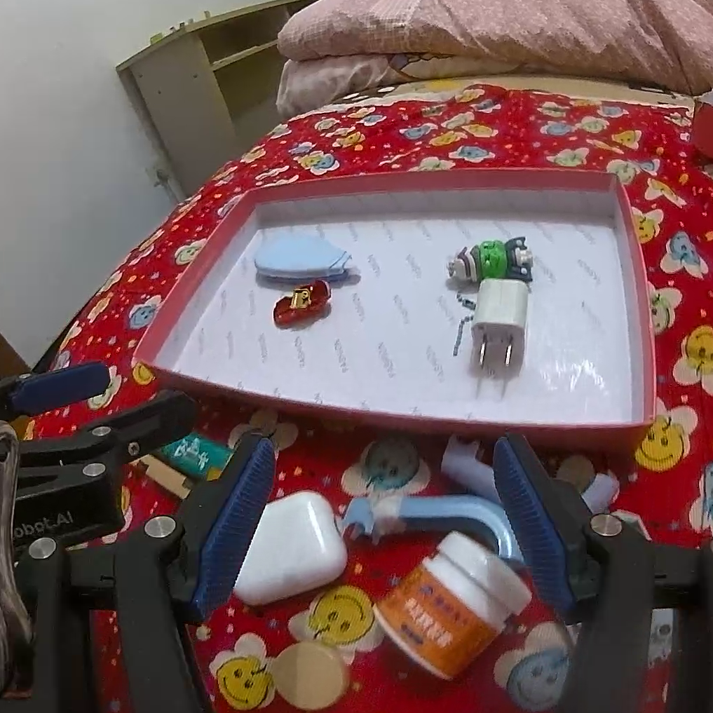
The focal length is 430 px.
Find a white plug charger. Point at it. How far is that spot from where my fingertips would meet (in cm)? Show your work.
Where the fingertips would meet: pixel (390, 448), depth ≈ 12.9 cm
White plug charger: pixel (500, 306), depth ≈ 19.8 cm
Forward = object depth - fingertip depth = 19.8 - 12.9 = 6.9 cm
Right of the fingertips ≈ 5.2 cm
Down from the fingertips ≈ -4.8 cm
Straight-line distance = sqrt(forward^2 + right^2 + down^2) = sqrt(6.9^2 + 5.2^2 + (-4.8)^2) = 9.9 cm
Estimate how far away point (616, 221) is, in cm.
23.8
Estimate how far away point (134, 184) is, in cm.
129.0
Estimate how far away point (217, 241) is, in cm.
30.4
